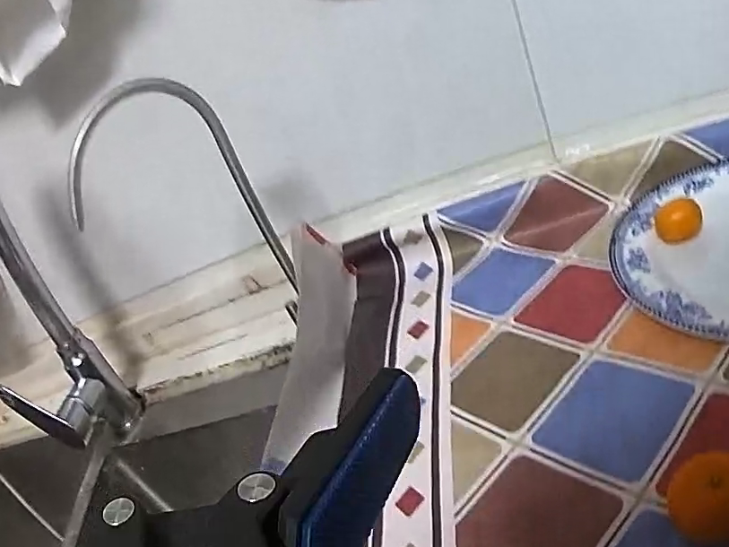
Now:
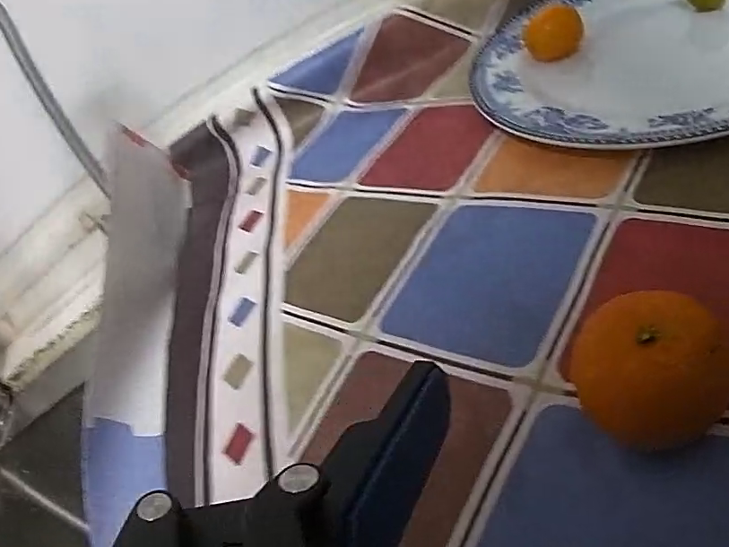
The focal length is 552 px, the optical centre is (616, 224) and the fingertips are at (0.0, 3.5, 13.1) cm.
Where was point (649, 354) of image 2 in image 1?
[714, 492]
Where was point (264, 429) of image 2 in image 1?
[433, 496]
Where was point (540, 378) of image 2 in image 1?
[642, 493]
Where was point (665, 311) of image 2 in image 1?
out of view
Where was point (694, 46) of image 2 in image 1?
out of view
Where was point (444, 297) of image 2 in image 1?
[580, 425]
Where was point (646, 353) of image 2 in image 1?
[712, 491]
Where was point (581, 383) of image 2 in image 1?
[670, 499]
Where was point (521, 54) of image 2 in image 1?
[651, 233]
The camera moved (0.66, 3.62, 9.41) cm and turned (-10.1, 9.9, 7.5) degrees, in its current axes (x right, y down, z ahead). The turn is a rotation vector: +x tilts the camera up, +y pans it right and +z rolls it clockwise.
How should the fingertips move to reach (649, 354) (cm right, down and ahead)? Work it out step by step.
Match in image 1: (714, 492)
Lens distortion: too large to triangulate
Depth by eye ≈ 12.6 cm
Right of the camera = (x - centre x) × depth / focal length = (649 - 616) × 12.6 / 552 = 0.8 cm
Down from the camera = (y - centre y) × depth / focal length = (354 - 224) × 12.6 / 552 = 3.0 cm
From the fingertips = (right, down, depth) - fingertips = (0.8, 3.0, 12.6) - (0.0, 3.5, 13.1) = (0.8, -0.5, -0.5) cm
Between the fingers? yes
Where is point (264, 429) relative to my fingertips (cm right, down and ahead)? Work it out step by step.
Match in image 1: (433, 496)
Lens distortion: too large to triangulate
Depth by eye ≈ 16.7 cm
Right of the camera ≈ -13.3 cm
Down from the camera ≈ 7.7 cm
From the fingertips = (right, down, depth) - fingertips = (-13.3, 7.7, 16.7) - (0.0, 3.5, 13.1) = (-13.3, 4.2, 3.6) cm
Between the fingers? no
